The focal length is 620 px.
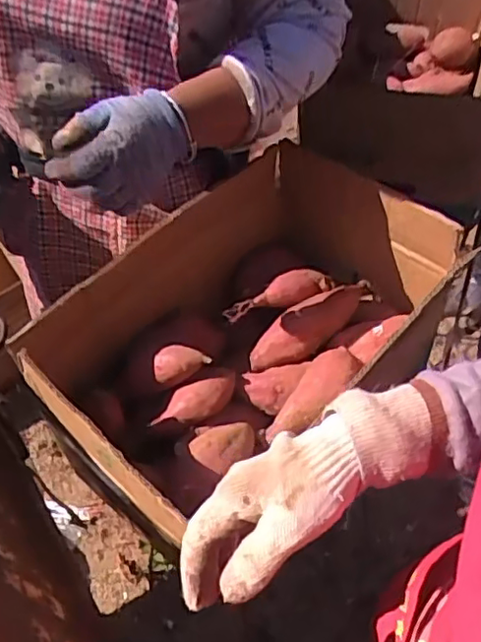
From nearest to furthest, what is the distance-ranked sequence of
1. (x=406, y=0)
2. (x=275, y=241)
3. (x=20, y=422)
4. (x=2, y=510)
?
(x=2, y=510), (x=275, y=241), (x=406, y=0), (x=20, y=422)

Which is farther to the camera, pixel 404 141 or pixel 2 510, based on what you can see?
pixel 404 141

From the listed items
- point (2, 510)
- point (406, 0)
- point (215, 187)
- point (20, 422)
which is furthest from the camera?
point (20, 422)

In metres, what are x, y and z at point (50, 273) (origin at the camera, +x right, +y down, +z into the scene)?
(-0.250, -0.060, 0.823)

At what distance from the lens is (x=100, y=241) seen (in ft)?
2.55

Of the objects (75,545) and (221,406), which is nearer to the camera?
(221,406)

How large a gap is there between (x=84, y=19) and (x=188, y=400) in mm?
381

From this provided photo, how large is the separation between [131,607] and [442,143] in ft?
3.38

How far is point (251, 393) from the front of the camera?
72.5cm

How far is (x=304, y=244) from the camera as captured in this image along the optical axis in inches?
33.83

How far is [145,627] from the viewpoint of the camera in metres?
1.17

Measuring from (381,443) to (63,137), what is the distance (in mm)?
397

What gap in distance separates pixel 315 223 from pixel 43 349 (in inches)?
15.62

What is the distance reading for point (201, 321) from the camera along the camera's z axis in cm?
78.0

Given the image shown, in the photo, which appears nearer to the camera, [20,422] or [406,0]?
[406,0]

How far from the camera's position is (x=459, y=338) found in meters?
1.54

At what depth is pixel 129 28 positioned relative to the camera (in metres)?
0.60

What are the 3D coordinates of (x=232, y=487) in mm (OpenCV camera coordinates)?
(-5, 103, 370)

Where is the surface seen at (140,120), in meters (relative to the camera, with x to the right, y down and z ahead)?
(-0.087, -0.171, 0.560)

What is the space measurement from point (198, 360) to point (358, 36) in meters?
0.73

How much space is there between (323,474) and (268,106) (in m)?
0.42

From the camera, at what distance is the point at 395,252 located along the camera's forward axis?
0.75 metres

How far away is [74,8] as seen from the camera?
593 millimetres
